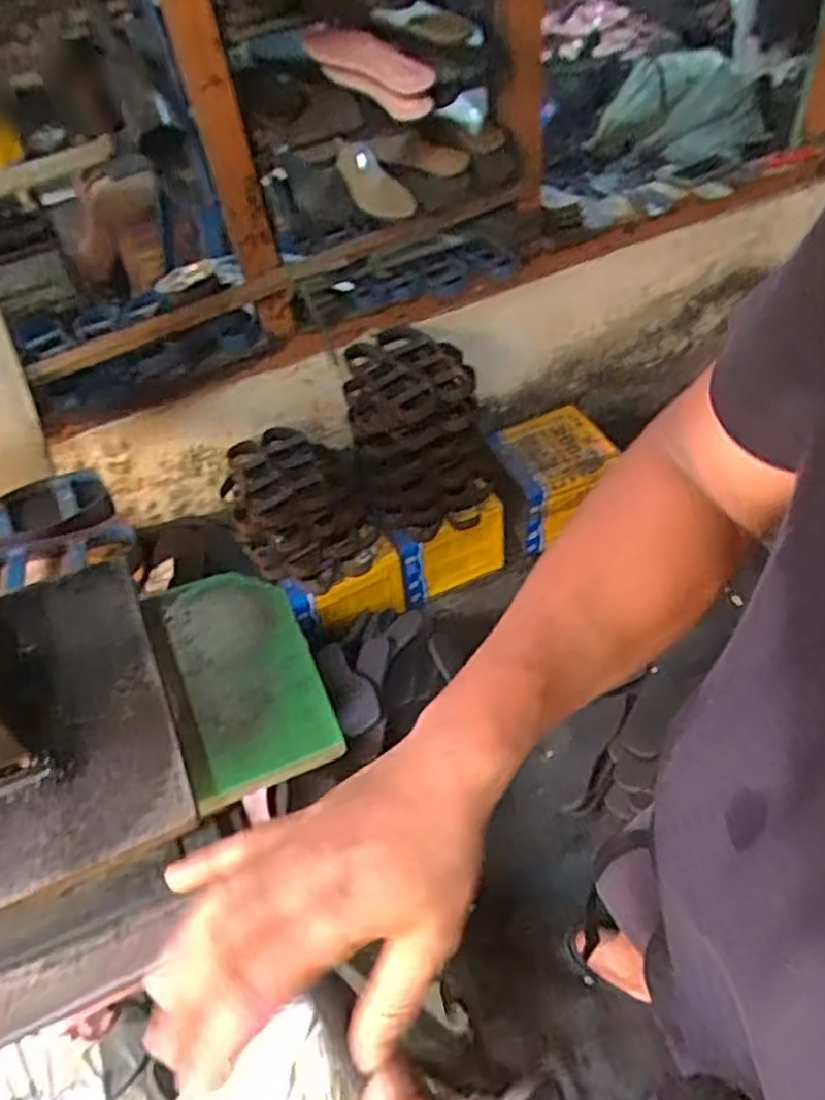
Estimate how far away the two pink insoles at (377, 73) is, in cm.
116.4
